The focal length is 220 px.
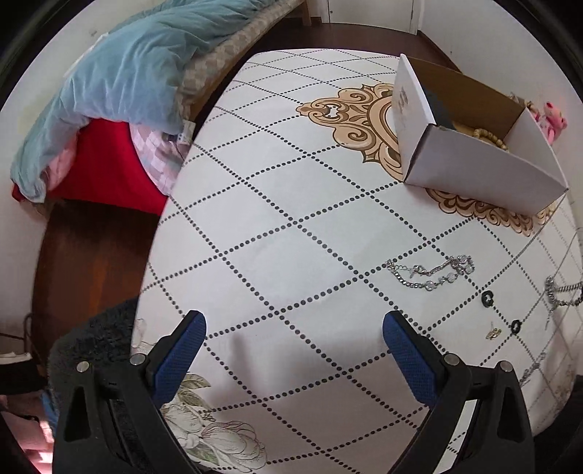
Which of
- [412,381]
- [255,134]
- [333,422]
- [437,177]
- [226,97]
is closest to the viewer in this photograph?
[412,381]

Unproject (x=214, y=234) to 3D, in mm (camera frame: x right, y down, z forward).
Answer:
(-63, -11, 172)

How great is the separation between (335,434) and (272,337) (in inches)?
3.43

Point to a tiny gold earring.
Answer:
(493, 334)

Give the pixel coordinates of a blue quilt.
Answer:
(127, 84)

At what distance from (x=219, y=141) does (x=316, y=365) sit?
222 mm

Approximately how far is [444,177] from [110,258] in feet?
3.498

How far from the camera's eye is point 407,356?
8.1 cm

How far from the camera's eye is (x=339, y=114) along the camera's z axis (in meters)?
0.200

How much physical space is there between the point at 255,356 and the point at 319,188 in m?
0.134

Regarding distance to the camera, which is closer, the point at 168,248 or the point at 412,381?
the point at 412,381

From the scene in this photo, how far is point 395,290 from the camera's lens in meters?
0.142

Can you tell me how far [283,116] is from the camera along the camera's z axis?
8.15 inches

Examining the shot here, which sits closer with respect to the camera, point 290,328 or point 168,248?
point 290,328

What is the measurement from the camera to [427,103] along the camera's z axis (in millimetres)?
107

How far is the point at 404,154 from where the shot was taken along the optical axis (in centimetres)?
16.1

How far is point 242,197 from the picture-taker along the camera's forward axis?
0.179m

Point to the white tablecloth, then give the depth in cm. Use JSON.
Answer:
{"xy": [291, 218], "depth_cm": 16.8}

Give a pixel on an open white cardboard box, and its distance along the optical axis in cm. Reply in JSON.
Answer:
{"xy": [473, 164], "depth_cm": 11.5}

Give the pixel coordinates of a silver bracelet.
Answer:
(430,274)

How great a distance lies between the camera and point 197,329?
101 millimetres

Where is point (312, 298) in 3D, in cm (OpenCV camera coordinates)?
(1.3, 3.4, 14.8)
